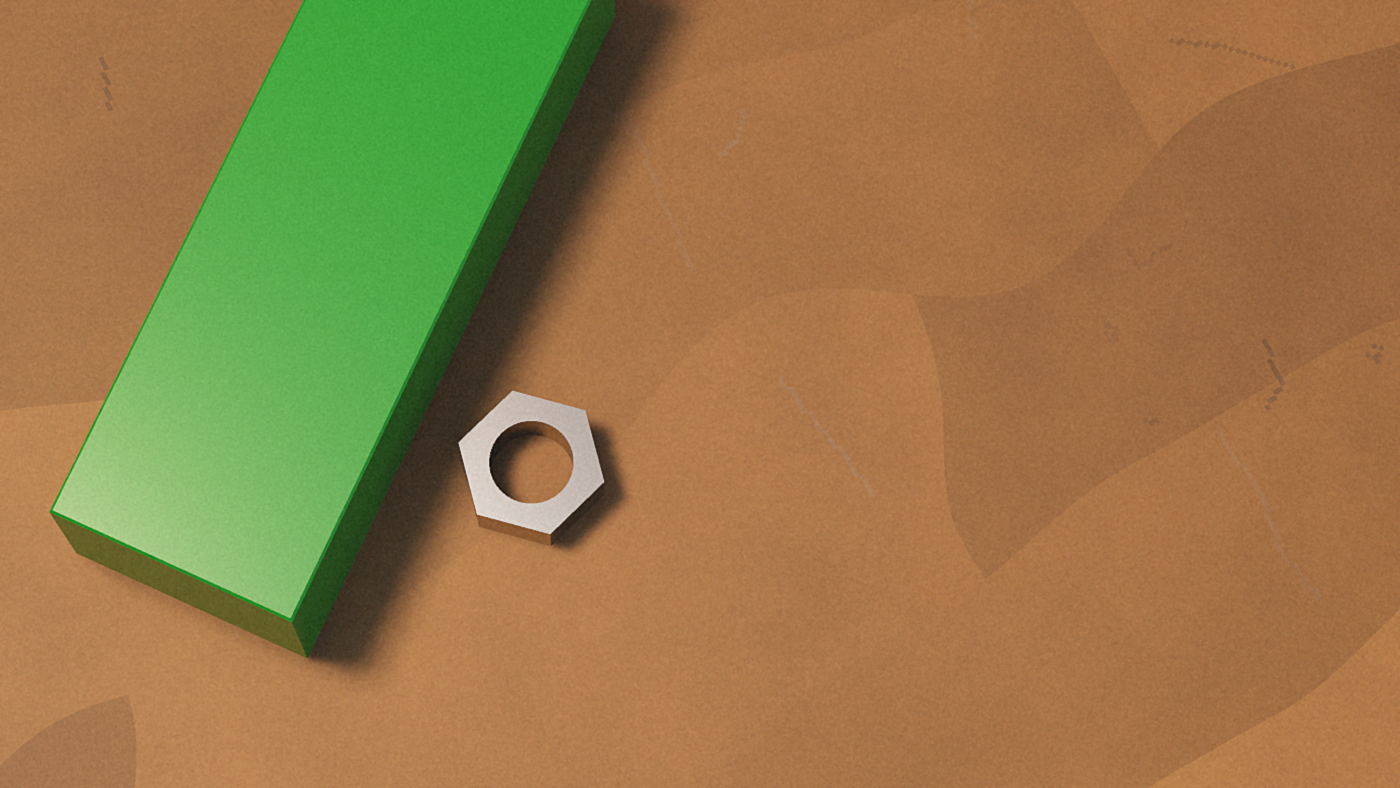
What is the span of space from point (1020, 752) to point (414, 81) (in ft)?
0.436

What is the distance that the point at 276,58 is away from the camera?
0.625 m

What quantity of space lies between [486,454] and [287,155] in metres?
0.053

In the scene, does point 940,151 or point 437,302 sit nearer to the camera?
point 437,302

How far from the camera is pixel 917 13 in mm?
664

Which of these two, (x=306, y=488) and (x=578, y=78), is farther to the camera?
(x=578, y=78)

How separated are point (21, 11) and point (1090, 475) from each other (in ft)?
0.580

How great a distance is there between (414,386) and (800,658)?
0.233ft

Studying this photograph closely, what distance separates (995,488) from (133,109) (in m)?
0.142

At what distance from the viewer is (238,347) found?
616 mm

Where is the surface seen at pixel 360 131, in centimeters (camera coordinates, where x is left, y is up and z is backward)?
(4.9, 3.8, -62.3)

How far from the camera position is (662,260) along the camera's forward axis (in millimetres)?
654

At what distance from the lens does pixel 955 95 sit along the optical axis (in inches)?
26.03

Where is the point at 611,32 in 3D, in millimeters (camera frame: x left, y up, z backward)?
(14, 55, -662)

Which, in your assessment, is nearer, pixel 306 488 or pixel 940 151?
pixel 306 488

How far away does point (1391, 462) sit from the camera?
0.650 metres

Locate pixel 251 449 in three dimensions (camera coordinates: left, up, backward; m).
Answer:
(0.063, -0.008, -0.613)

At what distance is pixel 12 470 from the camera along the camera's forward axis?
0.645 meters

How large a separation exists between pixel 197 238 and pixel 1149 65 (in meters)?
0.150

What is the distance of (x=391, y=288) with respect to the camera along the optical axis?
0.618m

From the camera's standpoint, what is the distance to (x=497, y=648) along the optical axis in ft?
2.104
